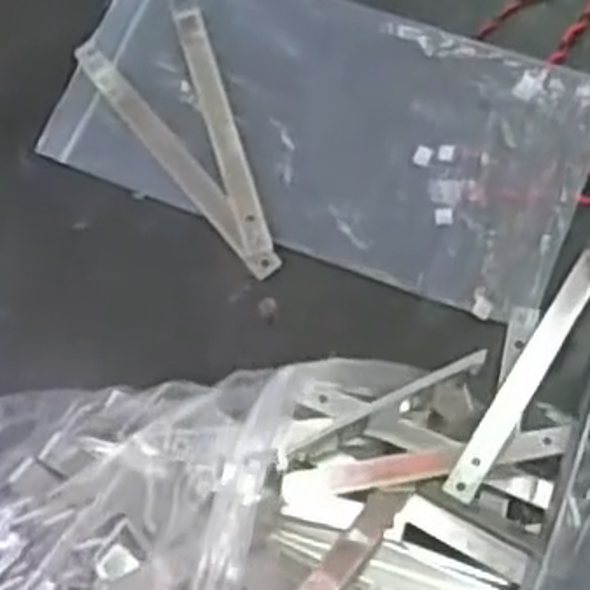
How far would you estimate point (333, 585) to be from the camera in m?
0.50

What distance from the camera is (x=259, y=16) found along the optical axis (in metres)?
0.69

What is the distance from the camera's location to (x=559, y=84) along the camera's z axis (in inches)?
25.05

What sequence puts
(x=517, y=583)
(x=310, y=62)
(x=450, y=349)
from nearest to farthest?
(x=517, y=583) → (x=450, y=349) → (x=310, y=62)

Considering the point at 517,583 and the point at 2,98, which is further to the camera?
the point at 2,98

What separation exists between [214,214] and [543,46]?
0.21m

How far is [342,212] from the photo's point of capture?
0.64 meters

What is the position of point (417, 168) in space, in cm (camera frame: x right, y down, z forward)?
(6.9, -7.1, 63.9)

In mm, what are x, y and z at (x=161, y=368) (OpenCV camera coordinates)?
(-71, 40, 627)

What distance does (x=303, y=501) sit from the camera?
1.777 ft

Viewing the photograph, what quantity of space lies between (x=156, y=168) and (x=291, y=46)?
0.11 meters

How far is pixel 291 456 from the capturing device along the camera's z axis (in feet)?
1.83

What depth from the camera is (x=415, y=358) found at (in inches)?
24.12

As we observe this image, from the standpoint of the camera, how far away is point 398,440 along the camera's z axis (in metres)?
0.57

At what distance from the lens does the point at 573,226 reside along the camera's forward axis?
608mm

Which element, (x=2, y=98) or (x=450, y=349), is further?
(x=2, y=98)

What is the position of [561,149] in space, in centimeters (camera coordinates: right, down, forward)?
(14.7, -8.0, 62.0)

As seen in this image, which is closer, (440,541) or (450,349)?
(440,541)

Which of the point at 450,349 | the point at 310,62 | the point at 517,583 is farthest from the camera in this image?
the point at 310,62

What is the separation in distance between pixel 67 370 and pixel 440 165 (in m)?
0.23

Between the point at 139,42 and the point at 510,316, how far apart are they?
275 millimetres

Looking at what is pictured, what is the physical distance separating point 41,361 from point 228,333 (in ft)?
0.34

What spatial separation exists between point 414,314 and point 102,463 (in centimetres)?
18.8
